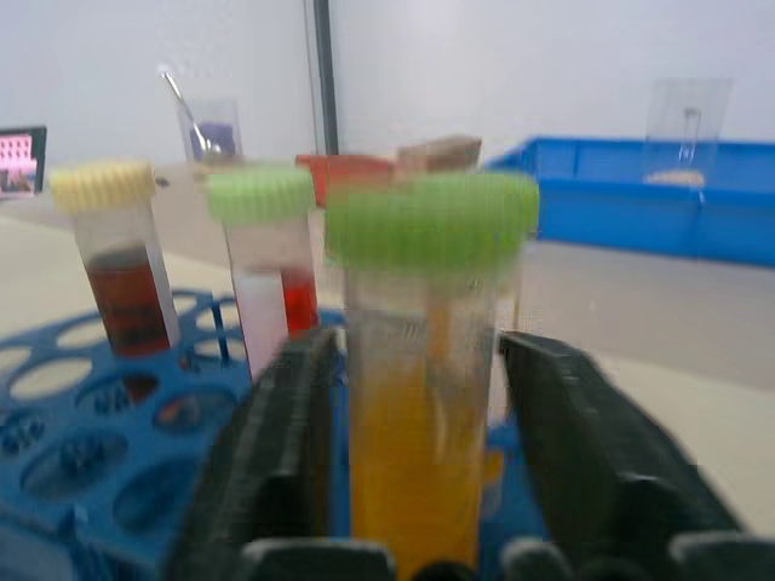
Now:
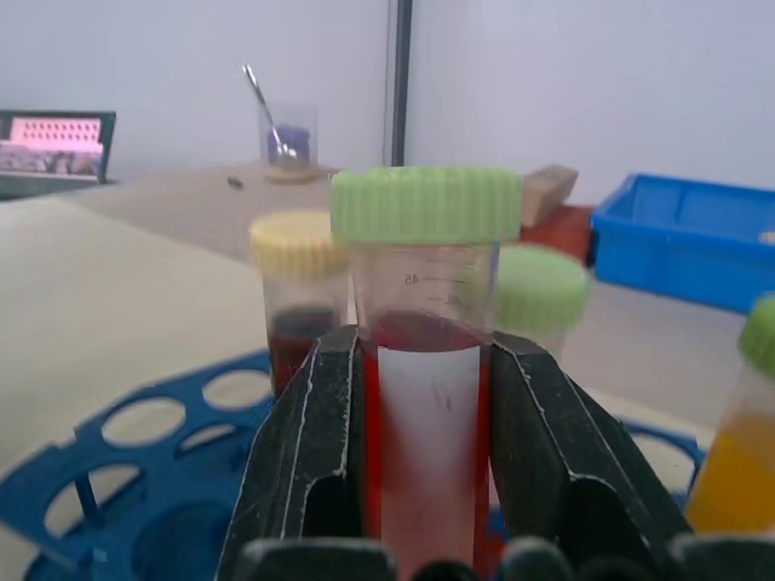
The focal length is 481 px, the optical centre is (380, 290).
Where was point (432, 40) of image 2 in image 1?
[350, 29]
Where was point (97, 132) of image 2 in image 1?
[29, 148]
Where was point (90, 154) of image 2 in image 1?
[22, 170]
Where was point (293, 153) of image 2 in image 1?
[217, 147]
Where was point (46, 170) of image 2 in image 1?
out of view
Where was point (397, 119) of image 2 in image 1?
[326, 109]
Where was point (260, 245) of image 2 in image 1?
[55, 186]
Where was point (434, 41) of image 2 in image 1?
[351, 30]
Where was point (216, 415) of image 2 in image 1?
[58, 354]
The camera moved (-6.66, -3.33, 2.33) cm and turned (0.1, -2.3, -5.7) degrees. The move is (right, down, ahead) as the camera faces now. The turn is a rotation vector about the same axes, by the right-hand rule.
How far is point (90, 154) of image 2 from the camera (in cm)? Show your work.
Match in image 1: (22, 170)
Lens distortion: small
With the camera's turn undone = (22, 170) rotated by (-0.1, 2.3, 5.7) degrees = (64, 141)
Disparity in x = 64 - 90 = -26 px
Pixels from centre = 64 - 380 = -316 px
Depth = (focal length * move right - pixels from centre * move ahead) / disparity = (481 * (-6.66) - (-316) * 2.33) / (-26) = (-3203.46 - (-736.28)) / (-26) = -2467.18 / (-26) = 94.9 cm
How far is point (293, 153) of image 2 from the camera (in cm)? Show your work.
Match in image 1: (217, 147)
Lens distortion: small
With the camera's turn undone = (217, 147) rotated by (-0.1, 2.3, 5.7) degrees = (253, 135)
Disparity in x = 253 - 293 = -40 px
Pixels from centre = 253 - 380 = -127 px
Depth = (focal length * move right - pixels from centre * move ahead) / disparity = (481 * (-6.66) - (-127) * 2.33) / (-40) = (-3203.46 - (-295.91)) / (-40) = -2907.55 / (-40) = 72.7 cm
